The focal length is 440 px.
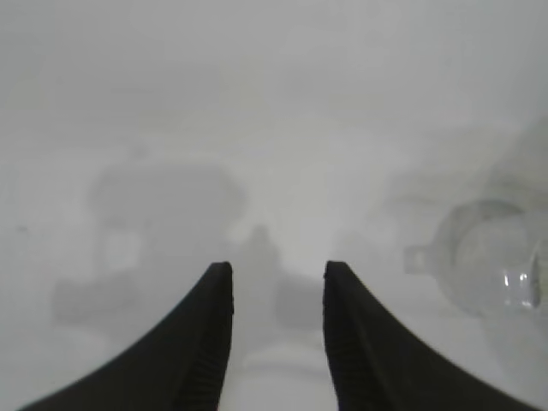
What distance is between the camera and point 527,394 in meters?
0.26

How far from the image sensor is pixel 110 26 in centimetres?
27.5

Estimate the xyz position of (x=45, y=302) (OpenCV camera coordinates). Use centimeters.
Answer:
(-13.1, 6.1, 25.1)

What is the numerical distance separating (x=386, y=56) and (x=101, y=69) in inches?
6.95

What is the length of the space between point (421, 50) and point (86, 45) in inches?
8.20

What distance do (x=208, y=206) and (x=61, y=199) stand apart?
3.36 inches

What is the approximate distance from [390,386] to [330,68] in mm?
237

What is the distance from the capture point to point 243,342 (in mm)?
255

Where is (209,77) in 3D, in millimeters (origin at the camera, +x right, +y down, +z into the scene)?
(-43, -72, 274)

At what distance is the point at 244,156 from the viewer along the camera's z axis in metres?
0.27

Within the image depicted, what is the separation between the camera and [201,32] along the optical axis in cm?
27.7

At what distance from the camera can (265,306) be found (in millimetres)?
261

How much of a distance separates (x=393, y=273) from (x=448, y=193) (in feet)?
0.20

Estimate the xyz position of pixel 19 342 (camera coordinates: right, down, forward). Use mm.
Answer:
(-144, 82, 247)

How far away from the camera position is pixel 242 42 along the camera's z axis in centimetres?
27.7

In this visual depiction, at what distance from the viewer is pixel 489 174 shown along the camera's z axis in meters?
0.28

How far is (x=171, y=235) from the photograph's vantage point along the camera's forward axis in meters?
0.26
